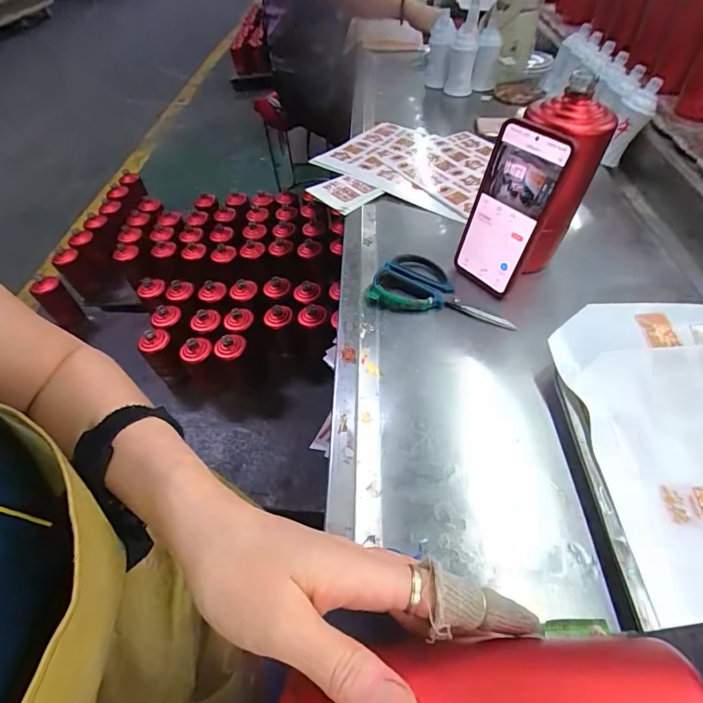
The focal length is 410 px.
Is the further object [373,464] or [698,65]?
[698,65]

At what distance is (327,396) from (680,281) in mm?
790

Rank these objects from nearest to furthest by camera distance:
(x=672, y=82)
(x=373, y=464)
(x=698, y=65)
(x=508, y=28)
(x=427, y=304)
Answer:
(x=373, y=464)
(x=427, y=304)
(x=698, y=65)
(x=672, y=82)
(x=508, y=28)

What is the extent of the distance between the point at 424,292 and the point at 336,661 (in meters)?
0.374

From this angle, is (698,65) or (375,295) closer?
(375,295)

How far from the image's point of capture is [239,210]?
140.7cm

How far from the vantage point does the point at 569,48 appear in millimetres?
851

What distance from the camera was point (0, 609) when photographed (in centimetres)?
16.9

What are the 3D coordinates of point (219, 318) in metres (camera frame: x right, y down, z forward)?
(-0.352, -0.089, 1.083)

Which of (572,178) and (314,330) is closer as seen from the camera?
(572,178)

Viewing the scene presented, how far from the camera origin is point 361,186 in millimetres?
631

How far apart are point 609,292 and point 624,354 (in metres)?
0.135

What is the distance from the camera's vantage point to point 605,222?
616 millimetres

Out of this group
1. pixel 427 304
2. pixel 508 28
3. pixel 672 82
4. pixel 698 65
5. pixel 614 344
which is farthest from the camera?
pixel 508 28

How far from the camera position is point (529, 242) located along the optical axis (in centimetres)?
42.2

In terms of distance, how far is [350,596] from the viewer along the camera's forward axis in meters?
0.179

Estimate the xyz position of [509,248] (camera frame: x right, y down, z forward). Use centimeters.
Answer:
(17.2, -11.2, 44.2)

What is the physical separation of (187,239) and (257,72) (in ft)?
5.251

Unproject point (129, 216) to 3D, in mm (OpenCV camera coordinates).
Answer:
(-767, -467, 1403)

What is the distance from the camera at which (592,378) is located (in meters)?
0.370

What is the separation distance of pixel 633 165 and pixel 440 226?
40.5 centimetres

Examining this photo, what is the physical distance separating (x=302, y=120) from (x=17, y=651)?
161.1 centimetres

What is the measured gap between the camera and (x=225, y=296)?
1132mm
